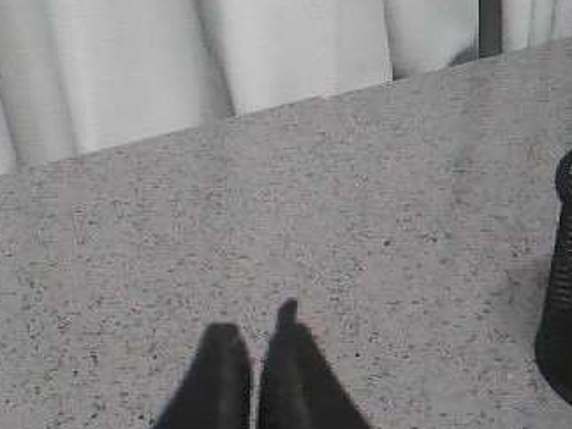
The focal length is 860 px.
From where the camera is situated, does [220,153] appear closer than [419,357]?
No

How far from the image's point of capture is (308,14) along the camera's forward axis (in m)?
0.590

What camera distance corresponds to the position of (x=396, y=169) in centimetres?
55.0

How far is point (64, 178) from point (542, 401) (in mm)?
315

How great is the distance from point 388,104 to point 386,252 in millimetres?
170

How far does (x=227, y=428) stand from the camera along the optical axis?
8.6 centimetres

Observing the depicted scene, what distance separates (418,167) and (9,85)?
26.6 cm

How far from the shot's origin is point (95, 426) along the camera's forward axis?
0.387 m

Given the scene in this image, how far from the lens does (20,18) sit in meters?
0.530

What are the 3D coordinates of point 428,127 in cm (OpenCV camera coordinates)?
(9.7, -5.9, 59.1)

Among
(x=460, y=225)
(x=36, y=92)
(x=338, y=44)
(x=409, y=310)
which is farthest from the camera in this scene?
(x=338, y=44)

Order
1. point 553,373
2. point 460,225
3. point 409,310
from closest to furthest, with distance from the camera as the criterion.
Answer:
1. point 553,373
2. point 409,310
3. point 460,225

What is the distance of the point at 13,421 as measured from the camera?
1.279ft

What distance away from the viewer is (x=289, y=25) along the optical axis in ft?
1.937

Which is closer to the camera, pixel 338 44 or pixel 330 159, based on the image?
pixel 330 159

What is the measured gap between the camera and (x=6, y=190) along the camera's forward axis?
21.22 inches

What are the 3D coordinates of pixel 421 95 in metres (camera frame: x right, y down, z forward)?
(0.098, -0.086, 0.628)

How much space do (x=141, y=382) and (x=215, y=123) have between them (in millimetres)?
241

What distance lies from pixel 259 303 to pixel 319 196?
0.337 ft

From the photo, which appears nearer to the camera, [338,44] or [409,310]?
[409,310]

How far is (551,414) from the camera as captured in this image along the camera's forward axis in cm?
38.7

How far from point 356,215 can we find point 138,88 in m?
0.173

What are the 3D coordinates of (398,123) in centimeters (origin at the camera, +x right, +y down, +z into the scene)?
(7.8, -6.3, 59.7)
